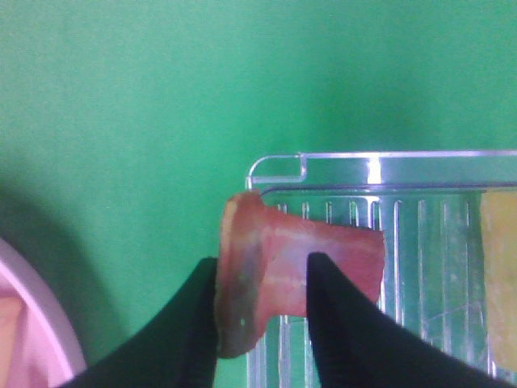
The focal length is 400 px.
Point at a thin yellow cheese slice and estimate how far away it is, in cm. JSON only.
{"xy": [498, 204], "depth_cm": 18.5}
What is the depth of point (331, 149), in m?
0.19
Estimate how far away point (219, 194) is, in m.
0.19
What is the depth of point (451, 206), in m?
0.19
